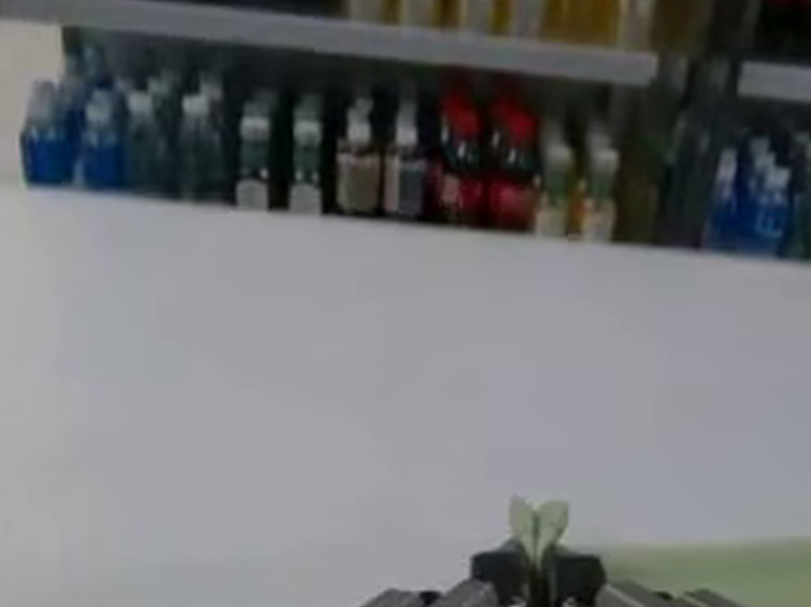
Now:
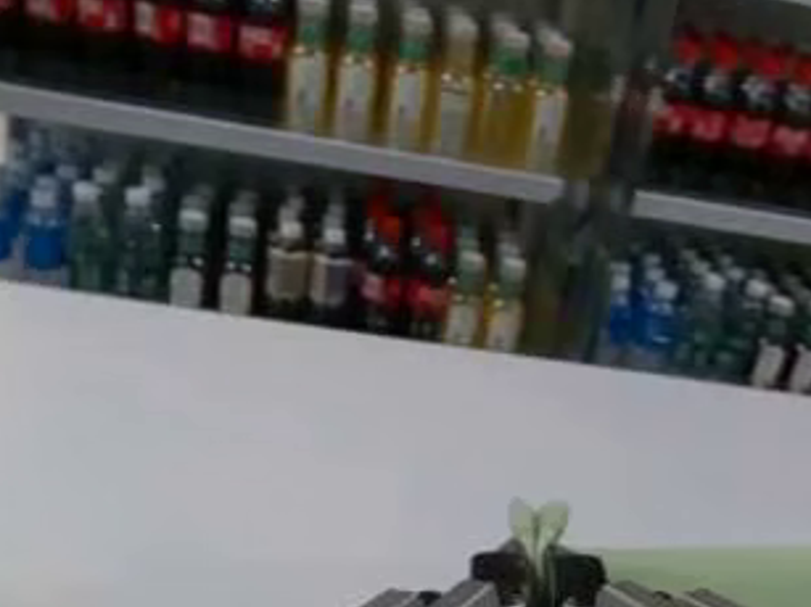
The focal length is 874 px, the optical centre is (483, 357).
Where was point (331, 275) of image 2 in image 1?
[405, 181]
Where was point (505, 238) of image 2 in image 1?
[595, 128]
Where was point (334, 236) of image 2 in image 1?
[405, 136]
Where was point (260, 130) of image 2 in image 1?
[318, 22]
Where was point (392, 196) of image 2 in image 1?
[468, 89]
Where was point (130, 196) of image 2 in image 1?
[187, 106]
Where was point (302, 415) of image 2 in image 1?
[345, 338]
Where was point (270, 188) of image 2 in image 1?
[337, 90]
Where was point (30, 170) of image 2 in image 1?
[86, 86]
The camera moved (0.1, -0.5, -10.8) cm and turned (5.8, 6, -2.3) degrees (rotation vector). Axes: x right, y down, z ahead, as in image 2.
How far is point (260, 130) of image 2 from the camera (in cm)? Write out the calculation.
Same point in image 1: (318, 22)
Lens distortion: small
With the camera's turn undone = (318, 22) rotated by (-5.8, -6, 2.3) degrees = (240, 105)
Disparity in y = 105 - 130 = -25 px
Pixels from centre = 105 - 357 = -252 px
Depth = (focal length × move down - pixels from centre × move ahead) / disparity = (874 × (-0.5) - (-252) × (-10.8)) / (-25) = (-437 - 2721.6) / (-25) = -3158.6 / (-25) = 126.3 cm
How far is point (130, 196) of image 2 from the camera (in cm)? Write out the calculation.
Same point in image 1: (187, 106)
Lens distortion: small
With the camera's turn undone = (187, 106) rotated by (-5.8, -6, 2.3) degrees = (99, 178)
Disparity in x = 99 - 130 = -31 px
Pixels from centre = 99 - 483 = -384 px
Depth = (focal length × move right - pixels from centre × move ahead) / disparity = (874 × 0.1 - (-384) × (-10.8)) / (-31) = (87.4 - 4147.2) / (-31) = -4059.8 / (-31) = 131.0 cm
